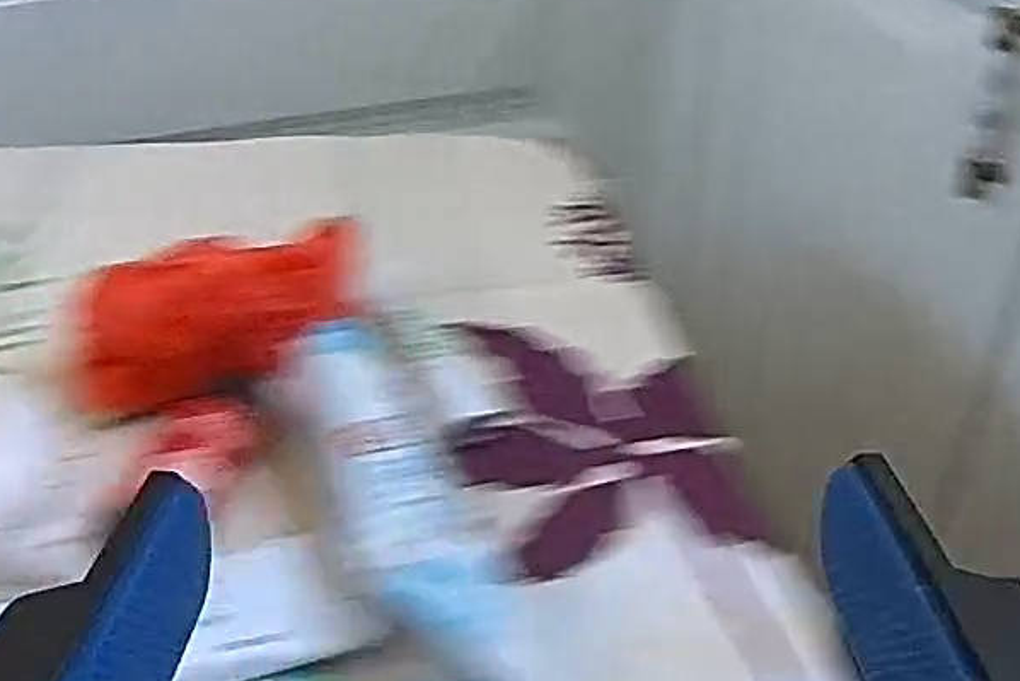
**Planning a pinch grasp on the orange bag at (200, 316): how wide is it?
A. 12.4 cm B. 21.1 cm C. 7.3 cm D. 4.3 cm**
D

